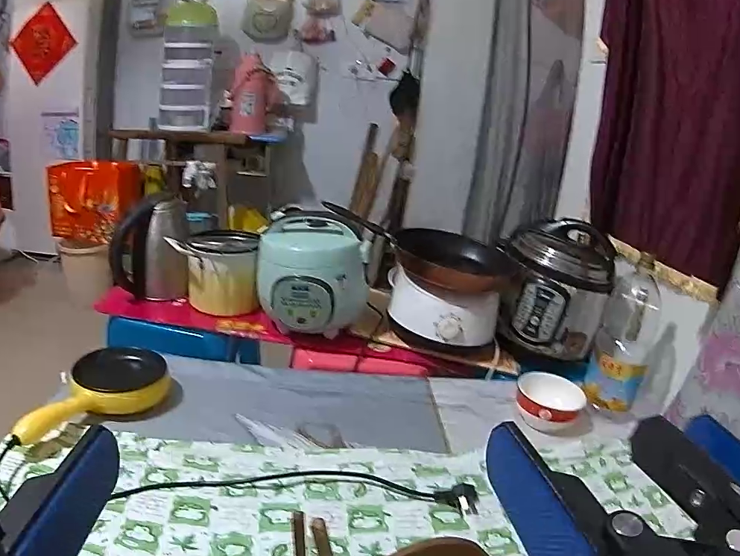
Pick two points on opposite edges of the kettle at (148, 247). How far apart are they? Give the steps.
Actual size ≈ 22.8 cm
Edges: (147, 299), (150, 195)
Apparent size = sqrt((150 - 147)^2 + (299 - 195)^2) = 104 px
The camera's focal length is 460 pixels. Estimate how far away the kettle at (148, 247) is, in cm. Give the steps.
Depth = focal length * actual size / apparent size = 460 * 22.8 / 104 = 100.8 cm
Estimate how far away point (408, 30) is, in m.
1.962
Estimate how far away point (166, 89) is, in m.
1.845
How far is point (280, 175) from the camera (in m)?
2.363
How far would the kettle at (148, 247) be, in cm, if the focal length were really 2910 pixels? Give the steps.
Depth = focal length * actual size / apparent size = 2910 * 22.8 / 104 = 638.0 cm
